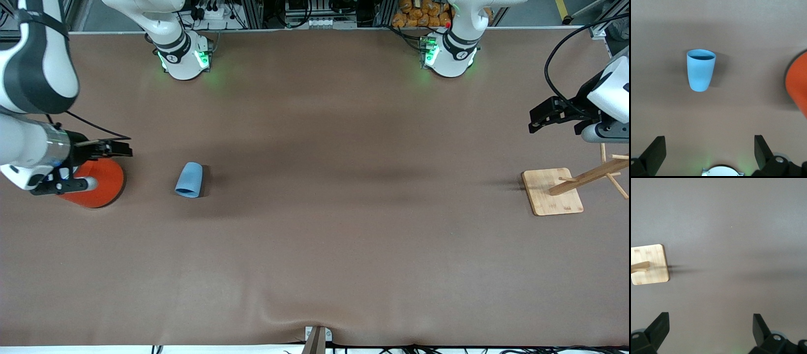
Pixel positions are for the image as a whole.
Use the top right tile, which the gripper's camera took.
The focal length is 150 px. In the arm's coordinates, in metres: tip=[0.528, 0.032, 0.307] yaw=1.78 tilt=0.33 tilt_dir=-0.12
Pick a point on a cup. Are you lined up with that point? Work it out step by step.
Cup: at (700, 70)
Going straight down, the gripper lands at: (726, 60)
Error right in the image ≈ -0.064 m
Error up in the image ≈ -0.011 m
Image right, in the arm's axes = (cos(yaw), sin(yaw)) = (cos(1.78), sin(1.78)) = (-0.208, 0.978)
Image up, in the arm's axes = (-sin(yaw), cos(yaw)) = (-0.978, -0.208)
Move = error right × image right + error up × image up = -0.064 × (-0.208, 0.978) + (-0.011) × (-0.978, -0.208) = (0.024, -0.060) m
Target = tip + move = (0.528, 0.032) + (0.024, -0.060) = (0.552, -0.028) m
Length of the move = √(0.024² + (-0.060)²) = 0.065 m
Lined up (within 0.02 m)? 0.065 ≥ 0.02, so no
